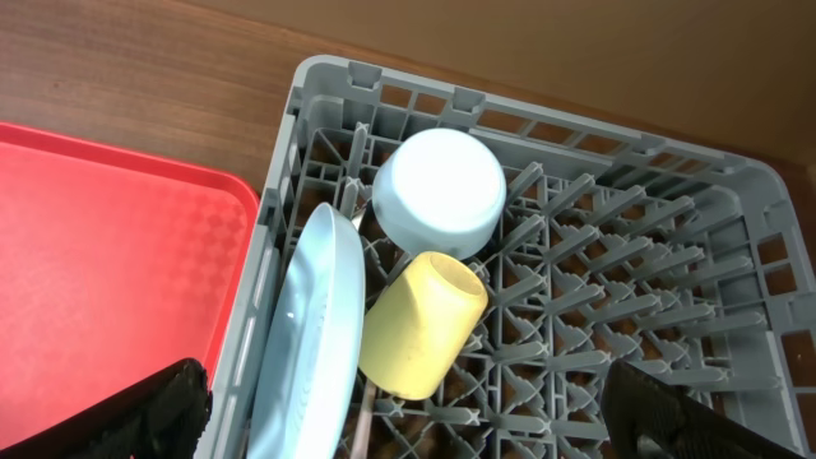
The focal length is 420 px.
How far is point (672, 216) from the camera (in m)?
0.418
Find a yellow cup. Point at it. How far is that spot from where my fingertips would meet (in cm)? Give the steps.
Where the fingertips would meet: at (403, 380), depth ≈ 9.5 cm
Yellow cup: at (423, 316), depth ≈ 26.3 cm
Forward = object depth - fingertip depth = 26.3 - 9.5 = 16.8 cm
Right of the fingertips ≈ 1.3 cm
Down from the fingertips ≈ 2.1 cm
Total distance = sqrt(forward^2 + right^2 + down^2) = sqrt(16.8^2 + 1.3^2 + 2.1^2) = 17.0 cm
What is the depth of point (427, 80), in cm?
36.7
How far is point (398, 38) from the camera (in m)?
0.480
